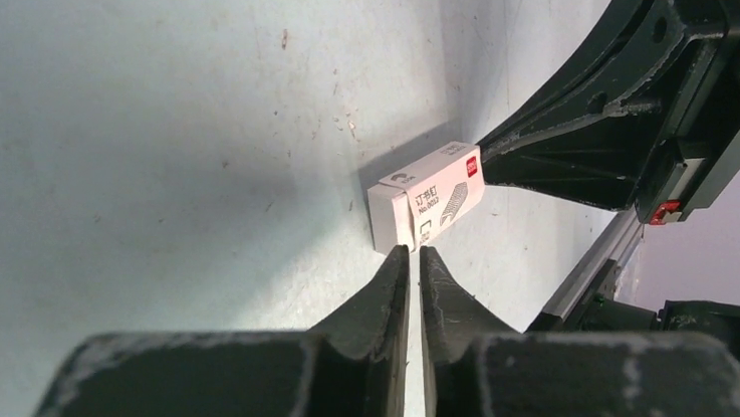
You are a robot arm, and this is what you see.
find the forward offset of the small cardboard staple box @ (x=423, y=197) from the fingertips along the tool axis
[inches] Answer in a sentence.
Only counting the approach direction, the small cardboard staple box @ (x=423, y=197) is forward of the fingertip plane by 1.2 in.
